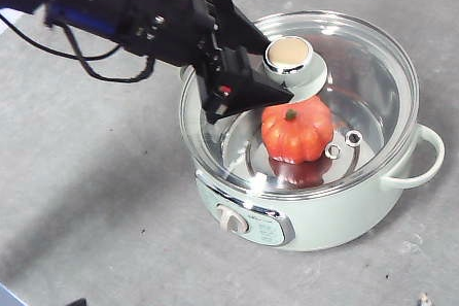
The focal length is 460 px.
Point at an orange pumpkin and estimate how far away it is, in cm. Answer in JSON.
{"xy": [297, 130], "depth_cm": 48.2}
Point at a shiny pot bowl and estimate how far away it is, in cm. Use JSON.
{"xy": [311, 205], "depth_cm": 42.5}
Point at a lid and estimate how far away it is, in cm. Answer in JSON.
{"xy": [350, 76], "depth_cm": 52.5}
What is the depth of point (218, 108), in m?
0.413
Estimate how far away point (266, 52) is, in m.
0.431
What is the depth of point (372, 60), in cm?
48.7
